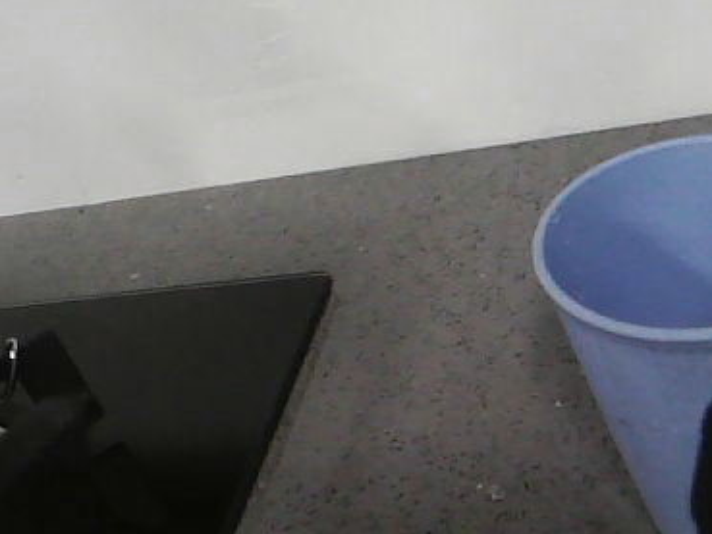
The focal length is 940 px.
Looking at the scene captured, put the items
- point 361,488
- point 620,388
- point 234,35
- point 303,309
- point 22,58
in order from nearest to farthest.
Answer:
1. point 620,388
2. point 361,488
3. point 303,309
4. point 234,35
5. point 22,58

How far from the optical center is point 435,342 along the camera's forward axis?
0.401 metres

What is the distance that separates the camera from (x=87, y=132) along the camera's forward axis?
57.4 cm

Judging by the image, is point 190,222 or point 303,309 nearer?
point 303,309

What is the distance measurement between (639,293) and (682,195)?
34 millimetres

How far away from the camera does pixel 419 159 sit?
1.719ft

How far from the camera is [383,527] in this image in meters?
0.333

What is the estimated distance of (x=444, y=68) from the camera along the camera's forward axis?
1.607ft

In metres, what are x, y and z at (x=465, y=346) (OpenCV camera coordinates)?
(0.046, 0.033, 0.392)

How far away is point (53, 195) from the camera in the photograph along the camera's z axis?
617 millimetres

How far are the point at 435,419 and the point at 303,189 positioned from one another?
0.690 feet

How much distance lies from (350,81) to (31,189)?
236 millimetres

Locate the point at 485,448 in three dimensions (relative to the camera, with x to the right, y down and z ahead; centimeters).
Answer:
(4.7, 6.5, 34.5)

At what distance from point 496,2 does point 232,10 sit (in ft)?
0.460

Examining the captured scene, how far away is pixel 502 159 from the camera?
0.495m

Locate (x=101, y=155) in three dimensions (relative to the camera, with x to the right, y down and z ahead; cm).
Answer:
(-15.5, -6.9, 58.5)

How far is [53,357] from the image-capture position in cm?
38.5

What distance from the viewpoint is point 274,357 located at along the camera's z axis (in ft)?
1.365

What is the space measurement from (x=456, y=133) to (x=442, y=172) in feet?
0.088

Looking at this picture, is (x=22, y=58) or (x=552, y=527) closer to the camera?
(x=552, y=527)

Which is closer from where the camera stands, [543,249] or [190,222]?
[543,249]

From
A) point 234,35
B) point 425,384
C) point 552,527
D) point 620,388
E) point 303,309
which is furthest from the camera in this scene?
point 234,35

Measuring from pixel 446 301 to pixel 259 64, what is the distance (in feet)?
0.602
